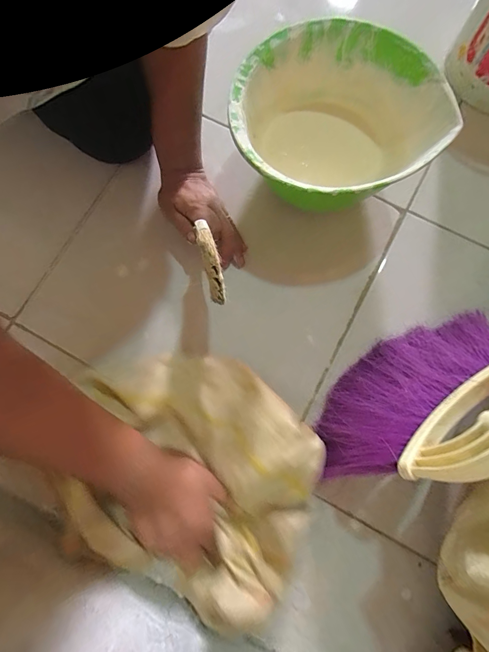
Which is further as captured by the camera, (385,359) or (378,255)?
(378,255)

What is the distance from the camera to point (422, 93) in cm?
41.8

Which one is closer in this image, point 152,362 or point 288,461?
point 288,461

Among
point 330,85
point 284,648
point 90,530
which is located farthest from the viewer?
point 330,85

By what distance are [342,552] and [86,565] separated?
0.30 m

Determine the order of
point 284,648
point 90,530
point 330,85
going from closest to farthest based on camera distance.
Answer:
point 90,530, point 284,648, point 330,85

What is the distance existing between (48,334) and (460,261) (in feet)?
1.88

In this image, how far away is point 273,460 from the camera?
0.38m

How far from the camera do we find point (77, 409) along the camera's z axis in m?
0.33

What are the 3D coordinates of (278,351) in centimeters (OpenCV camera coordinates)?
(4.6, 3.4, 47.0)

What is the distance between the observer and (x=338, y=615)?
41.1 centimetres

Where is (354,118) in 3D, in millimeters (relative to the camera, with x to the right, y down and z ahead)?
(151, -283, 478)

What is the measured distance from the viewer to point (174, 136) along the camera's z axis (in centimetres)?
45.4

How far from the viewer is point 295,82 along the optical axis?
0.47 m

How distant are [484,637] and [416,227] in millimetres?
458

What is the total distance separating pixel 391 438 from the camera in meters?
0.35

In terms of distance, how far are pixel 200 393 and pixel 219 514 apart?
138mm

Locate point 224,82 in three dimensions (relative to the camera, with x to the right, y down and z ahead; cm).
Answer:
(-3.8, -45.8, 65.8)

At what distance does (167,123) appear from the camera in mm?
449

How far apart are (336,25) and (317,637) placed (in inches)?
28.45

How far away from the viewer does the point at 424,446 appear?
0.32 meters

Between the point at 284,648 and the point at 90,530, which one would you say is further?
the point at 284,648

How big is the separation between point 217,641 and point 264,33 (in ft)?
2.92
